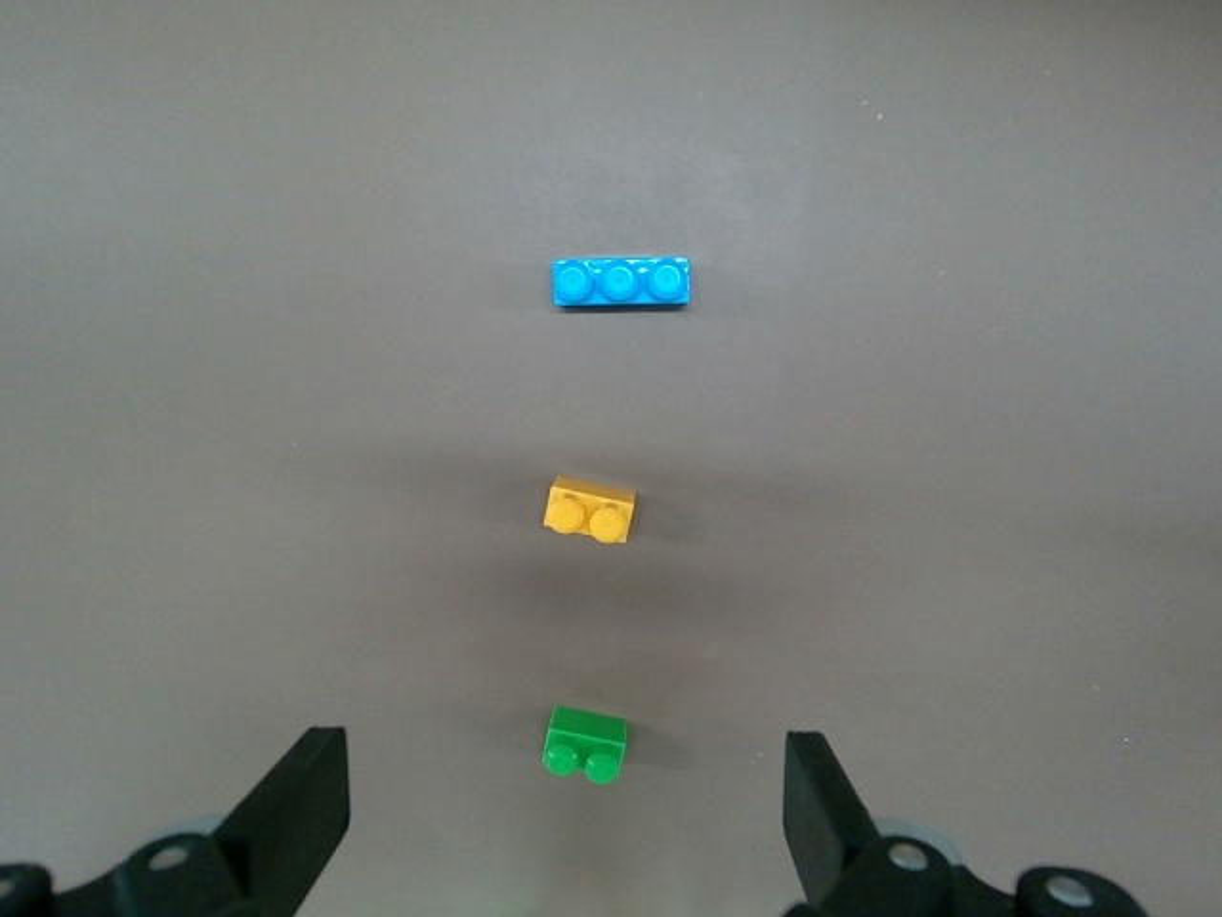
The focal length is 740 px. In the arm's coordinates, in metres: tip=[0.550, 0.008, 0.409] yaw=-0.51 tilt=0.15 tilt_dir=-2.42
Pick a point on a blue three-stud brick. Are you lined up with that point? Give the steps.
Blue three-stud brick: pixel (583, 281)
Spot straight below the gripper: (629, 425)
Error right in the image ≈ -0.029 m
Error up in the image ≈ 0.107 m
Image right, in the arm's axes = (cos(yaw), sin(yaw)) = (cos(-0.51), sin(-0.51)) = (0.873, -0.488)
Image up, in the arm's axes = (-sin(yaw), cos(yaw)) = (0.488, 0.873)
Move = error right × image right + error up × image up = -0.029 × (0.873, -0.488) + 0.107 × (0.488, 0.873) = (0.027, 0.108) m
New position = tip + move = (0.550, 0.008) + (0.027, 0.108) = (0.577, 0.116) m
Distance to move = √(0.027² + 0.108²) = 0.111 m
Lined up (within 0.02 m)? 0.111 ≥ 0.02, so no
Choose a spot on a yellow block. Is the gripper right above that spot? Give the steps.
Yellow block: pixel (583, 507)
Spot straight below the gripper: (629, 425)
Error right in the image ≈ -0.033 m
Error up in the image ≈ -0.053 m
Image right, in the arm's axes = (cos(yaw), sin(yaw)) = (cos(-0.51), sin(-0.51)) = (0.873, -0.488)
Image up, in the arm's axes = (-sin(yaw), cos(yaw)) = (0.488, 0.873)
Move = error right × image right + error up × image up = -0.033 × (0.873, -0.488) + (-0.053) × (0.488, 0.873) = (-0.055, -0.030) m
New position = tip + move = (0.550, 0.008) + (-0.055, -0.030) = (0.495, -0.022) m
Distance to move = √((-0.055)² + (-0.030)²) = 0.063 m
Lined up (within 0.02 m)? 0.063 ≥ 0.02, so no
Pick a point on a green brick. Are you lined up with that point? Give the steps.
Green brick: pixel (587, 740)
Spot straight below the gripper: (629, 425)
Error right in the image ≈ -0.036 m
Error up in the image ≈ -0.243 m
Image right, in the arm's axes = (cos(yaw), sin(yaw)) = (cos(-0.51), sin(-0.51)) = (0.873, -0.488)
Image up, in the arm's axes = (-sin(yaw), cos(yaw)) = (0.488, 0.873)
Move = error right × image right + error up × image up = -0.036 × (0.873, -0.488) + (-0.243) × (0.488, 0.873) = (-0.150, -0.195) m
New position = tip + move = (0.550, 0.008) + (-0.150, -0.195) = (0.400, -0.187) m
Distance to move = √((-0.150)² + (-0.195)²) = 0.246 m
Lined up (within 0.02 m)? 0.246 ≥ 0.02, so no
